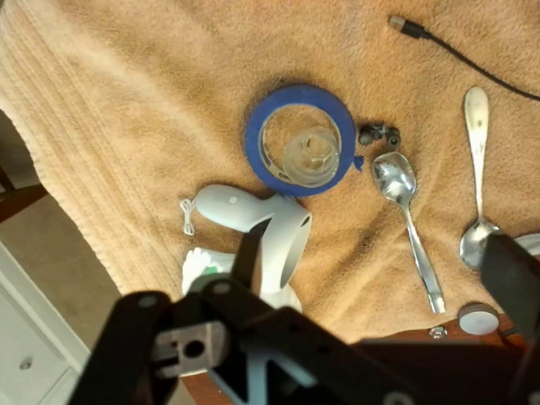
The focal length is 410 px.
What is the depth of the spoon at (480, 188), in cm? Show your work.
Actual size ≈ 18.7 cm
Edges: (478, 268), (484, 91)
Size in pixels = √((484 − 478)² + (268 − 91)²) = 177 px
Distance from the camera = focal length × actual size / size in pixels = 410 × 18.7 / 177 = 43.3 cm
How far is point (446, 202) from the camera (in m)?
0.42
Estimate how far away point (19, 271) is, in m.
1.60
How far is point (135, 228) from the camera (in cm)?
48.9
